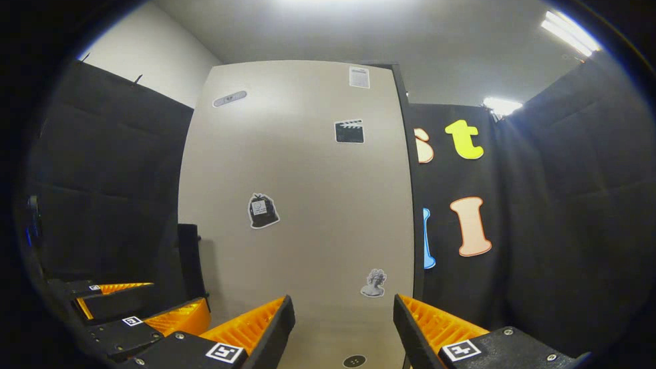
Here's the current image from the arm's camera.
Q: Find the distance between the cabinet door at (x=308, y=225) and the camera.
A: Estimated at 10.8 inches.
Q: The spot at (x=421, y=77) closer than 30 inches to the lens?
A: Nope
Q: depth of the spot at (x=436, y=186)
A: 35.4 inches or so.
